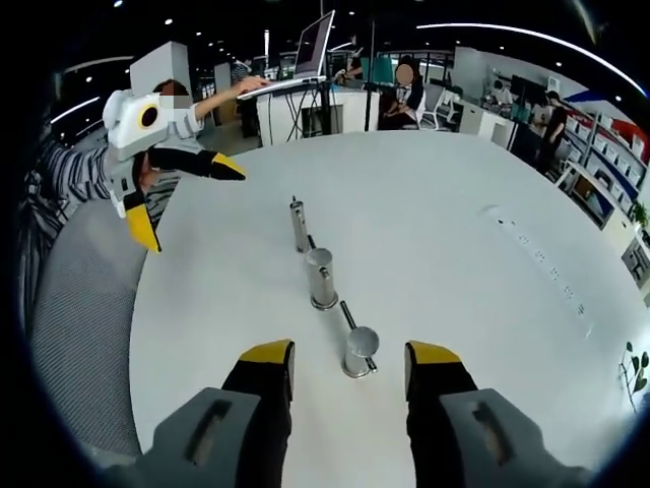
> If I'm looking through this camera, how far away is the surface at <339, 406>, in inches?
roughly 5.4in
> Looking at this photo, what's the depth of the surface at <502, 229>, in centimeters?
roughly 28.2cm
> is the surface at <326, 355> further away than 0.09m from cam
yes
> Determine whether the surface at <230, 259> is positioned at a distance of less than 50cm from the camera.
yes
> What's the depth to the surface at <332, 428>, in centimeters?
roughly 12.3cm
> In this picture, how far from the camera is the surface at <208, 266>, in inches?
roughly 9.3in
